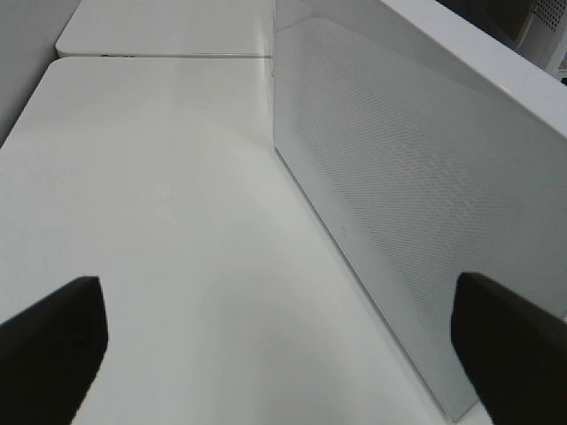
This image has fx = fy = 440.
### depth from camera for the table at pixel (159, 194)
Estimated at 49.0 cm.

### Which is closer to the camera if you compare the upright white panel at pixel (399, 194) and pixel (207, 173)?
Going with the upright white panel at pixel (399, 194).

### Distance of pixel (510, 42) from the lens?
Approximately 57.2 cm.

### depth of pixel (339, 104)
It's about 35.0 cm away.

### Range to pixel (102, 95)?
Around 61.9 cm.

